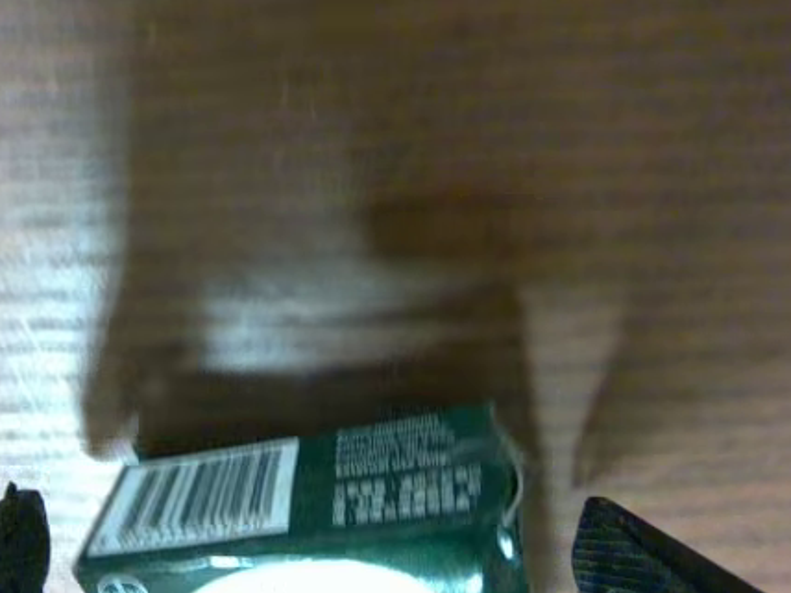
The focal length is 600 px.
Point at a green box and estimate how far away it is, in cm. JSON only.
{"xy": [316, 501], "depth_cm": 8.0}
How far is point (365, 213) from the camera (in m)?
0.084
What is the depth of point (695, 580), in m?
0.067
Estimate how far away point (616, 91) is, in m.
0.074
